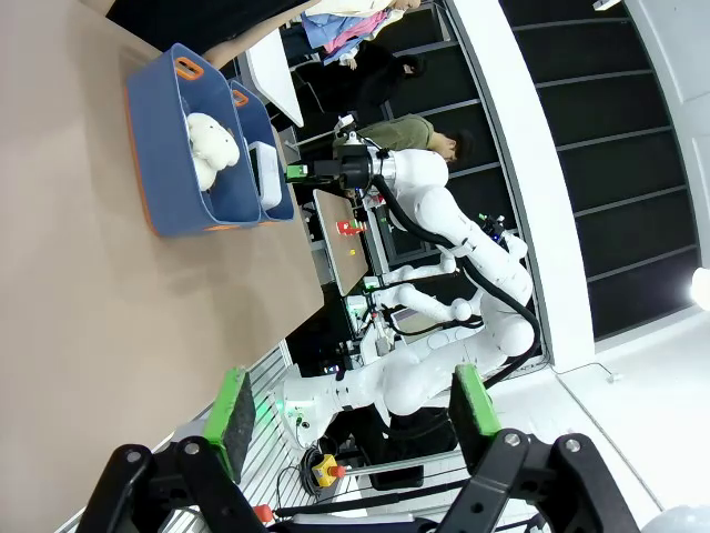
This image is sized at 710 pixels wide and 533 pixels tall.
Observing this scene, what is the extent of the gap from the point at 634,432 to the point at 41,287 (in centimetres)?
373.4

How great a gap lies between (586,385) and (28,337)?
179.63 inches

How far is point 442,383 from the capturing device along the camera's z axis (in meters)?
0.98

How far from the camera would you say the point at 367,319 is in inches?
94.13

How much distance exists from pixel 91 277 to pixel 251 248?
1.499 ft

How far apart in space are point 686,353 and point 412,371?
411.1 centimetres

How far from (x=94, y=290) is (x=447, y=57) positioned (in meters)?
4.73

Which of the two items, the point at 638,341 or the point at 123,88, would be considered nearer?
the point at 123,88

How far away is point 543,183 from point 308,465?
3.98 m

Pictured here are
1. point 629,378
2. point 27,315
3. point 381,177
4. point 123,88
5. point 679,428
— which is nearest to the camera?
point 27,315

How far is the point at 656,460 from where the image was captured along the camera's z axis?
215.0 cm

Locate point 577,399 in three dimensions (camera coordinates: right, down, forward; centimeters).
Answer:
(226.9, 128.9, 352.8)

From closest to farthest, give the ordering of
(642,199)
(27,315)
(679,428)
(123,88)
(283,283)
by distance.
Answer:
(27,315), (123,88), (283,283), (679,428), (642,199)

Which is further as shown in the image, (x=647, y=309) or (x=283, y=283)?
(x=647, y=309)

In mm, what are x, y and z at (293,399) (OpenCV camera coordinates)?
(-169, 349, 1065)

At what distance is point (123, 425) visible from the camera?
1.172ft

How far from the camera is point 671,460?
80.29 inches

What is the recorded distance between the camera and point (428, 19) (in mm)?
4050

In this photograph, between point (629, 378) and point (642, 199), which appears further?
point (642, 199)

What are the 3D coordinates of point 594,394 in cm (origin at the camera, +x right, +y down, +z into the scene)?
(242.7, 123.8, 345.1)

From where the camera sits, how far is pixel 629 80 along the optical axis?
11.823ft

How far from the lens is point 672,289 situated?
3978mm

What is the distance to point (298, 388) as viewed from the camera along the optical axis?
3.571 ft
